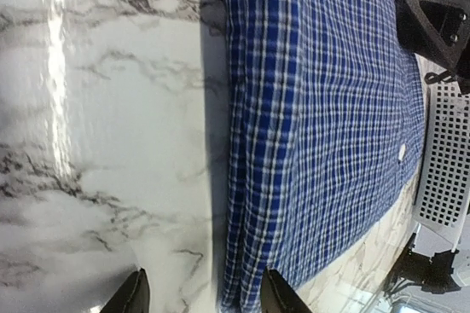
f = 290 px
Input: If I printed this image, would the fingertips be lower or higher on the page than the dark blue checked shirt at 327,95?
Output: Lower.
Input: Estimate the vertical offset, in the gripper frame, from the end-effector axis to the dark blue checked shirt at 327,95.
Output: Up by 53 mm.
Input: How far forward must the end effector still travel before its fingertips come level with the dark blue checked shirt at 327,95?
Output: 55 mm.
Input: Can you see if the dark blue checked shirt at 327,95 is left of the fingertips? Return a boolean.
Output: False
